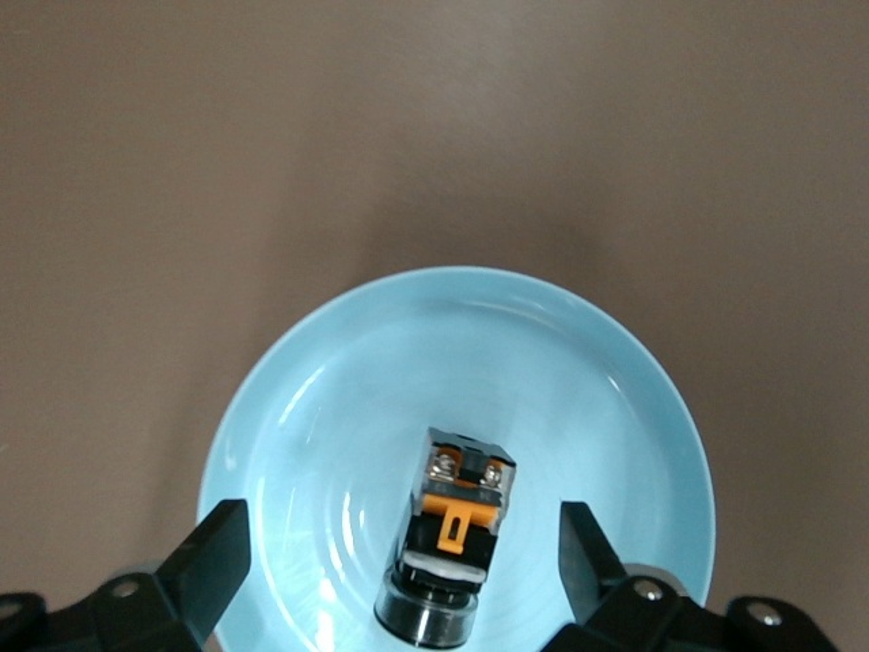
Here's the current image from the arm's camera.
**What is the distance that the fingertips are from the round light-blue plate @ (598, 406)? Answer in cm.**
8.9 cm.

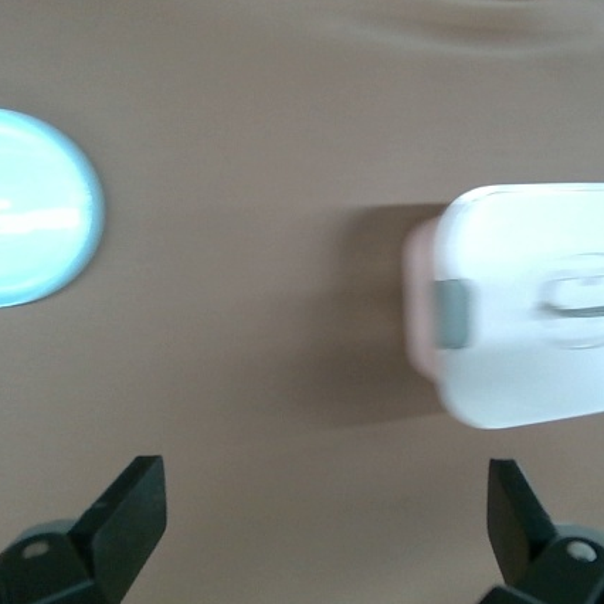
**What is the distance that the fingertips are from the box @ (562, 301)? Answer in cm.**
44.1 cm.

